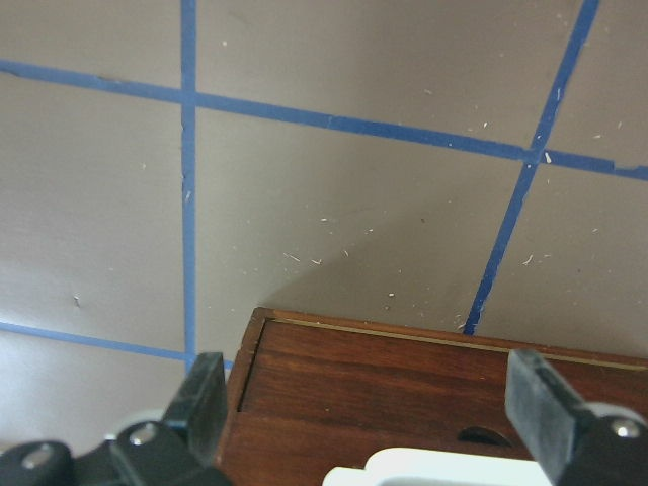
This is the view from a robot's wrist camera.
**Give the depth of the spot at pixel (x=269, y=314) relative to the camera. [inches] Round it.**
15 in

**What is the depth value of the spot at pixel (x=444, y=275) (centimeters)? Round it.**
37 cm

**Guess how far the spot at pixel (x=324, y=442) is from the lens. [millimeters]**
284 mm

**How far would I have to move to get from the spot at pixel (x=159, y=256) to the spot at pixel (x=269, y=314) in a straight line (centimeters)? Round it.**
10 cm

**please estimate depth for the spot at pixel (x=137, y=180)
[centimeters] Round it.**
36 cm

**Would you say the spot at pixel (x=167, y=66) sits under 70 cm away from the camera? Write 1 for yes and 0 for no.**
1

